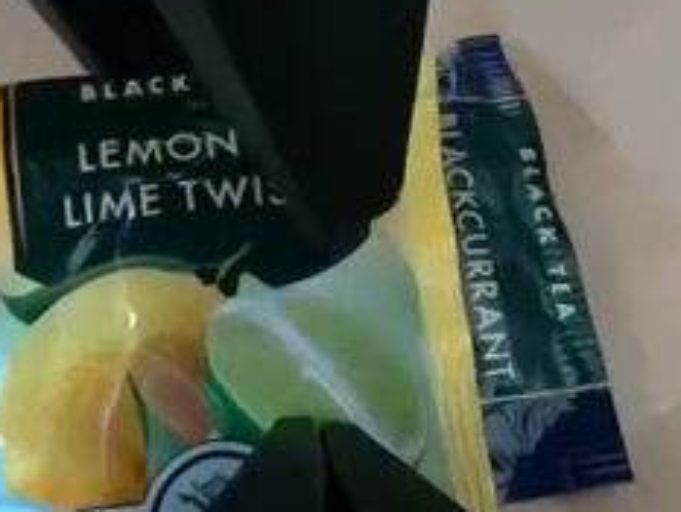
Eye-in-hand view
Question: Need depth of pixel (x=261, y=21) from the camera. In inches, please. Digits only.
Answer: 3.3

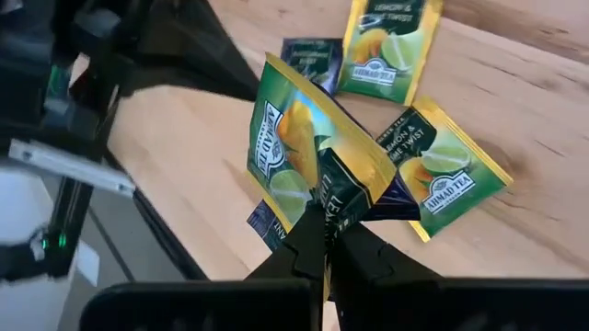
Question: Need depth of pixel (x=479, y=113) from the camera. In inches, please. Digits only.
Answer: 7.3

